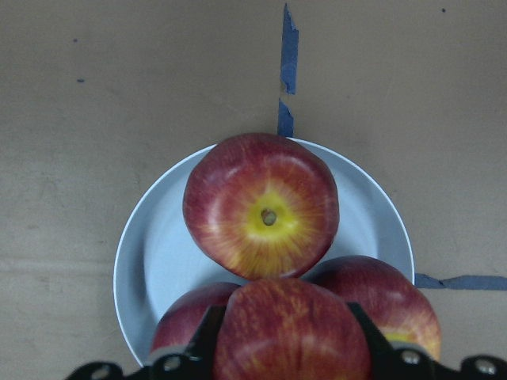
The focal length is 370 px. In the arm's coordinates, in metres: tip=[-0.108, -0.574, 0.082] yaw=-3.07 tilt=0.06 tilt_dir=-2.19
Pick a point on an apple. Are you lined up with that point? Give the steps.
Apple: pixel (261, 214)
Where the gripper would land: (269, 271)
Gap right in the image ~ -0.009 m
Gap up in the image ~ 0.048 m
Image right, in the arm's axes = (cos(yaw), sin(yaw)) = (cos(-3.07), sin(-3.07)) = (-0.997, -0.072)
Image up, in the arm's axes = (-sin(yaw), cos(yaw)) = (0.072, -0.997)
Move = gap right * image right + gap up * image up = -0.009 * (-0.997, -0.072) + 0.048 * (0.072, -0.997) = (0.012, -0.047) m
New position = tip + move = (-0.108, -0.574) + (0.012, -0.047) = (-0.096, -0.621) m
Distance to move = sqrt(0.012**2 + (-0.047)**2) = 0.049 m
Lined up (within 0.02 m)? 0.049 >= 0.02, so no
